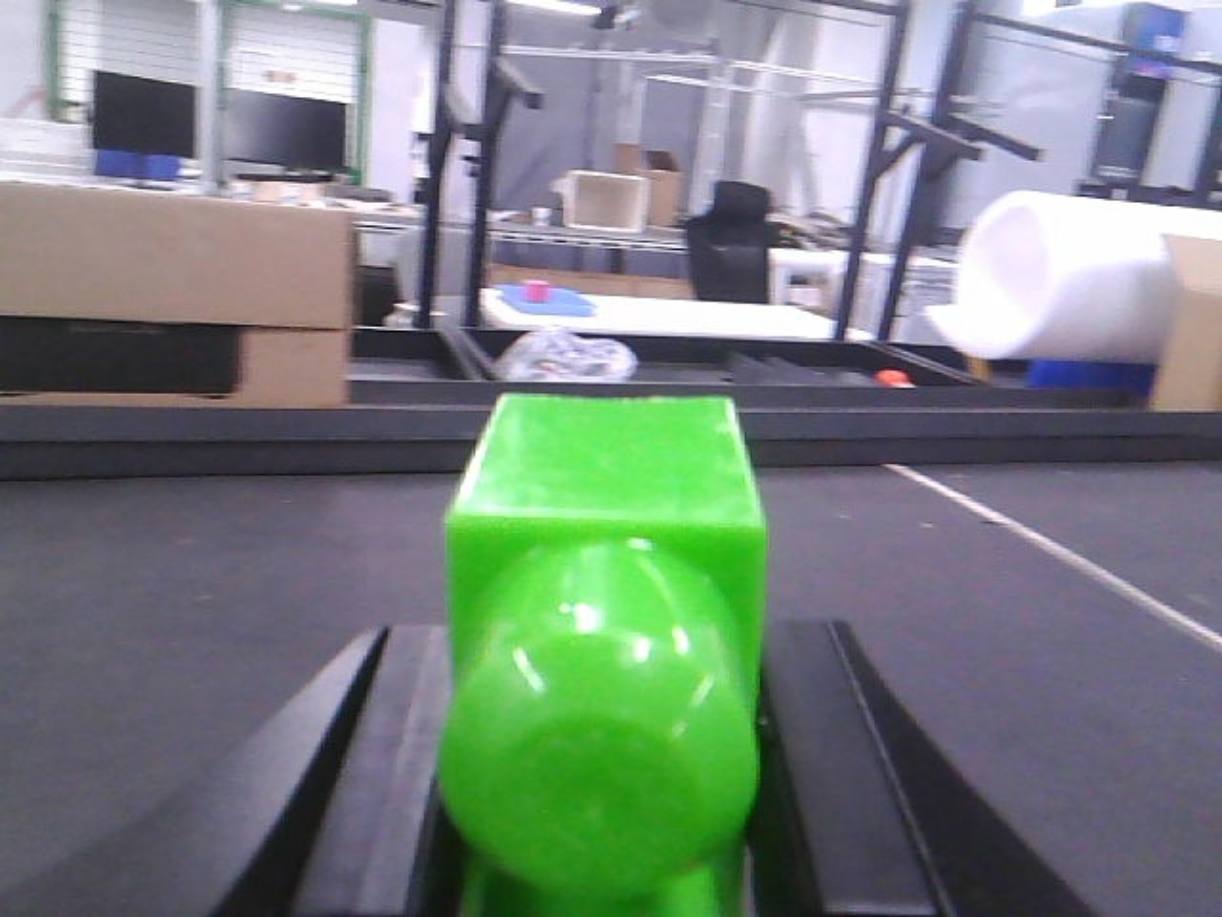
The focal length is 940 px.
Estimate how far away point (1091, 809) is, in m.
0.611
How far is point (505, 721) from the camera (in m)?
0.087
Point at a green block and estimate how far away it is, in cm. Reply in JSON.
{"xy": [608, 518], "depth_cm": 10.2}
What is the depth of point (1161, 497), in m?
1.263
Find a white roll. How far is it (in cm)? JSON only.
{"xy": [1070, 277], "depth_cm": 170.3}
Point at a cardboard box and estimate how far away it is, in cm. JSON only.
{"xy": [174, 287], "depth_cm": 88.1}
